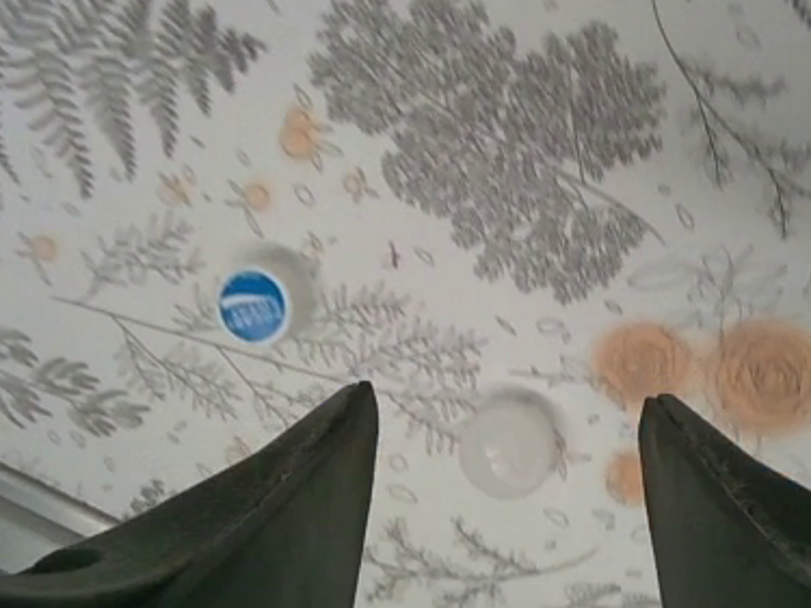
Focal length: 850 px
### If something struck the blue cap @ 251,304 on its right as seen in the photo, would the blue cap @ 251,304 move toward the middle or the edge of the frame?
the edge

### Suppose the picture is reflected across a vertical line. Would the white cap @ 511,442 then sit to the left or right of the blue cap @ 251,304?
left

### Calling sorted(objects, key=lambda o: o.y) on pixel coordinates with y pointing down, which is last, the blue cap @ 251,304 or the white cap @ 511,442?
the white cap

